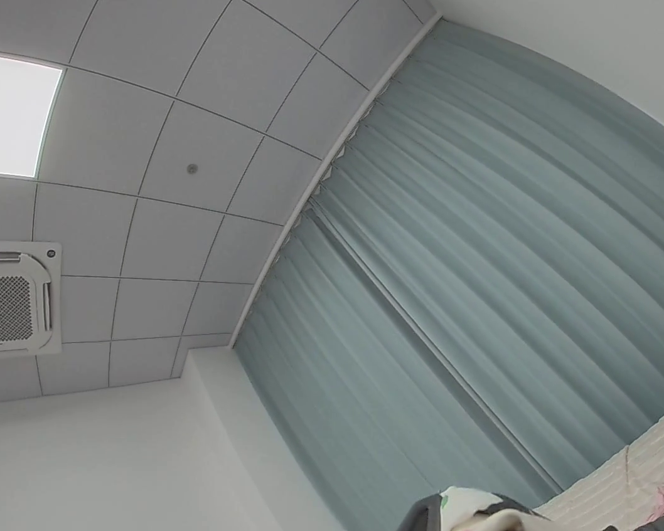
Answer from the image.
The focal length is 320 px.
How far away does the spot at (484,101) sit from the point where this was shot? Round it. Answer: 168 centimeters
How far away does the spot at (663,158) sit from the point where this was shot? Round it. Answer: 98 centimeters
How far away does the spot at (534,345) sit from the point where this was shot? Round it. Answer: 131 centimeters
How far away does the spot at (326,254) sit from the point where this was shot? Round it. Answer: 240 centimeters
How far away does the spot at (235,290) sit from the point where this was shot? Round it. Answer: 287 centimeters
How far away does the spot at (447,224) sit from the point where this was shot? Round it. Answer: 175 centimeters
